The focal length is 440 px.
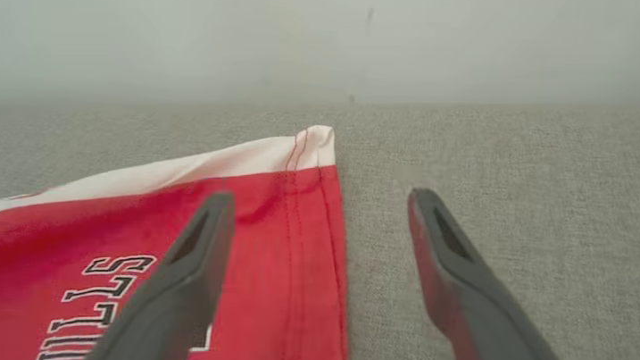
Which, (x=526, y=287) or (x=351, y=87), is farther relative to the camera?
(x=351, y=87)

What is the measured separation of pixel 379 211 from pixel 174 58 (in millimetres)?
359

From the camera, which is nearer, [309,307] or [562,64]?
[309,307]

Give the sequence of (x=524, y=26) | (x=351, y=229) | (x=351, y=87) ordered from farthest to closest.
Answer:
(x=351, y=87), (x=524, y=26), (x=351, y=229)

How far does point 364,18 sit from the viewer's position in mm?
392

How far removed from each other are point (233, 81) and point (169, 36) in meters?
0.077

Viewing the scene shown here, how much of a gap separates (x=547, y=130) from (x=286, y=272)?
157mm

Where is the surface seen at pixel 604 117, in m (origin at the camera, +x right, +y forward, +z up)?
(0.150, 0.226, 0.033)

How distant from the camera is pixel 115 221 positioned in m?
0.191

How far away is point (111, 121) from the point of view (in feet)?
1.144

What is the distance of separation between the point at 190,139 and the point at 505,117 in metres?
0.208

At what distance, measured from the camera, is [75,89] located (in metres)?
0.544

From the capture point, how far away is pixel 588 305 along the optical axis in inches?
5.74

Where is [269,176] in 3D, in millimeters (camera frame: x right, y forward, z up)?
(-23, 199, 2)

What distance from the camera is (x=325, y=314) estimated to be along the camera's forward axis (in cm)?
15.1

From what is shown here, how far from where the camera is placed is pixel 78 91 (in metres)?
0.544

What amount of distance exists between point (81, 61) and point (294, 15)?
271 mm

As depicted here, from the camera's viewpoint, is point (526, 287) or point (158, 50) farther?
point (158, 50)

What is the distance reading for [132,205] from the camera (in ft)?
0.627

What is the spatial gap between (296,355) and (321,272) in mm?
36

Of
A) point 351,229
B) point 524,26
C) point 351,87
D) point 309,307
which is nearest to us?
point 309,307

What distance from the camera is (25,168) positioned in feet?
0.998

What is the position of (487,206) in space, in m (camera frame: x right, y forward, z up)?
(0.074, 0.190, -0.012)
